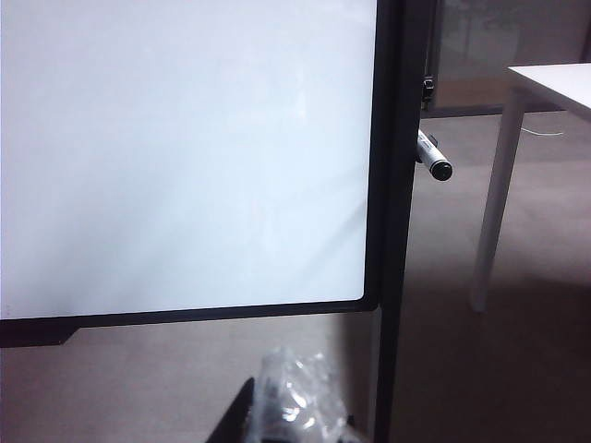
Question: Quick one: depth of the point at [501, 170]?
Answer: 121.7 cm.

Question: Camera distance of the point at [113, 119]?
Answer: 35.8 cm.

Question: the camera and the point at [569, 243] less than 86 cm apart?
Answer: No.

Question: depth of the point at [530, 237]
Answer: 181.8 cm.

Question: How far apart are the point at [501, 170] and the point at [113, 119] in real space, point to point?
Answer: 113.4 cm.

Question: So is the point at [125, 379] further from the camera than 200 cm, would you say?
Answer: No.

